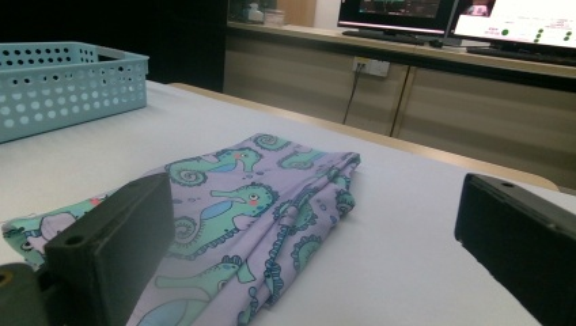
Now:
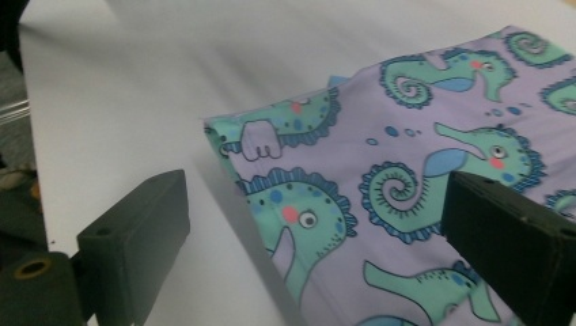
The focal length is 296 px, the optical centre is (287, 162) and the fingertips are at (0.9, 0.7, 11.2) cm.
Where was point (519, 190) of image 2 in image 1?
[264, 211]
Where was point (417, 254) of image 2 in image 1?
[200, 263]
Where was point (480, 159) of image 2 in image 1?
[242, 203]
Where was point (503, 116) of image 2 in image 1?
[254, 177]
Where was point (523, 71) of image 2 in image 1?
[266, 154]
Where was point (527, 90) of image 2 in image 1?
[269, 162]
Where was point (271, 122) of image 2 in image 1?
[70, 213]
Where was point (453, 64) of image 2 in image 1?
[222, 158]
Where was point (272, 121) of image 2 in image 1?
[72, 212]
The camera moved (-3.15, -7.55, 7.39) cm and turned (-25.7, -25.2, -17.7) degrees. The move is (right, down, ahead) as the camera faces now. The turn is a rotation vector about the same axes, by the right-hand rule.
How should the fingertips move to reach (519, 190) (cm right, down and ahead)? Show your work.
In image 1: (264, 211)
Lens distortion: small
Without the rotation = (264, 211) rotated by (25.7, 25.2, 17.7) degrees = (408, 86)
Parallax in x = 408 − 519 = -111 px
Pixels from centre = 408 − 287 = 121 px
Depth = (focal length × move right − pixels from centre × move ahead) ÷ parallax = (296 × (-3.15) − 121 × 7.39) ÷ (-111) = (-932.4 − 894.19) ÷ (-111) = -1826.59 ÷ (-111) = 16.5 cm
Right of the camera ≈ 13.1 cm
Down from the camera ≈ 1.6 cm
Offset = (right, down, depth) − fingertips = (13.1, 1.6, 16.5) − (0.9, 0.7, 11.2) = (12.2, 0.9, 5.3) cm
Is that point where the fingertips would close? no
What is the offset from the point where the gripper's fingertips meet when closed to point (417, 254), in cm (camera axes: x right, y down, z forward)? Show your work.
In image 1: (200, 263)
Lens distortion: small
Without the rotation = (200, 263) rotated by (25.7, 25.2, 17.7) degrees = (329, 116)
Parallax in y = 116 − 254 = -138 px
Pixels from centre = 116 − 162 = -46 px
Depth = (focal length × move down − pixels from centre × move ahead) ÷ parallax = (296 × (-7.55) − (-46) × 7.39) ÷ (-138) = (-2234.8 − (-339.94)) ÷ (-138) = -1894.86 ÷ (-138) = 13.7 cm
Right of the camera = (x − centre x) × depth ÷ focal length = (417 − 287) × 13.7 ÷ 296 = 6.0 cm
Down from the camera = (y − centre y) × depth ÷ focal length = (254 − 162) × 13.7 ÷ 296 = 4.3 cm
Offset = (right, down, depth) − fingertips = (6.0, 4.3, 13.7) − (0.9, 0.7, 11.2) = (5.1, 3.6, 2.5) cm
Is that point where the fingertips would close? no
